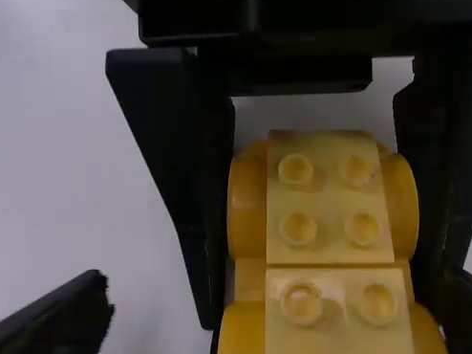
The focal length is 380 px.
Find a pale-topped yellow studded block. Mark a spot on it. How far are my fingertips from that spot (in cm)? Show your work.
Where the fingertips would meet: at (273, 289), depth ≈ 9.5 cm
Pale-topped yellow studded block: at (328, 214), depth ≈ 9.7 cm
Forward = object depth − fingertip depth = 9.7 − 9.5 = 0.2 cm
Right of the fingertips ≈ 1.4 cm
Down from the fingertips ≈ -1.8 cm
Total distance = √(forward² + right² + down²) = √(0.2² + 1.4² + (-1.8)²) = 2.3 cm
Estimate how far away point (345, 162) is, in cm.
10.3
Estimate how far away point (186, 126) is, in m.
0.088
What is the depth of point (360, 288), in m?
0.088
